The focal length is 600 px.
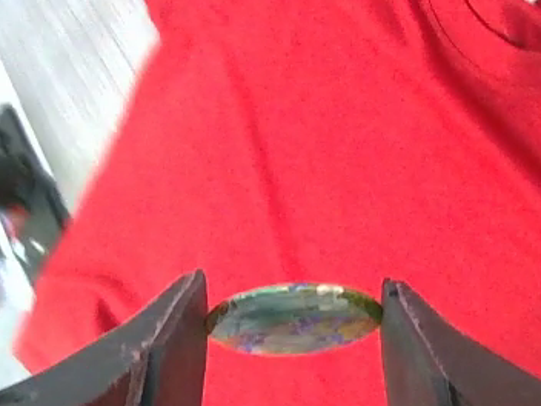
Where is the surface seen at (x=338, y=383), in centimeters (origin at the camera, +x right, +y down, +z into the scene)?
(4.5, 11.7, 38.6)

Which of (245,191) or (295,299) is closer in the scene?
(295,299)

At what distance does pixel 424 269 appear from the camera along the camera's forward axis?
1.149 ft

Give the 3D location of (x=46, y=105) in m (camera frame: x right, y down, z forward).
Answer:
(-0.235, -0.103, 0.652)

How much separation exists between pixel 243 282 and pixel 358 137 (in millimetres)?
140

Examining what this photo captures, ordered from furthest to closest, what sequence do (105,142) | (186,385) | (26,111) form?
1. (26,111)
2. (105,142)
3. (186,385)

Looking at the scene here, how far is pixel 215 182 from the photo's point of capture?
471 millimetres

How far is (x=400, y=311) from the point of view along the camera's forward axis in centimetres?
12.0

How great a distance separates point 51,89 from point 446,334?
618mm

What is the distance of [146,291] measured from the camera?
519mm

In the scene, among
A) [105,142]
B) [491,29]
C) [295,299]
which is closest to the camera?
[295,299]

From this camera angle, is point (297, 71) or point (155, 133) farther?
point (155, 133)

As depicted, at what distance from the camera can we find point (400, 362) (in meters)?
0.12

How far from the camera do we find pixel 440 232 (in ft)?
1.13

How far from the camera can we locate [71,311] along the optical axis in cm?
59.4

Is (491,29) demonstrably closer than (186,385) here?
No

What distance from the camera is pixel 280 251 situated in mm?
423

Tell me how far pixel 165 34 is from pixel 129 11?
0.212ft

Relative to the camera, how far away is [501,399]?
0.07 metres

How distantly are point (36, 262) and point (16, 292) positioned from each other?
2.41 inches

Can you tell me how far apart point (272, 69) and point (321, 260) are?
143 mm

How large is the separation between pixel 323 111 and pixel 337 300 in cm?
28.4

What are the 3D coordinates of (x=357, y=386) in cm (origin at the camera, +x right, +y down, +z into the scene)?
(5.6, 11.7, 37.7)
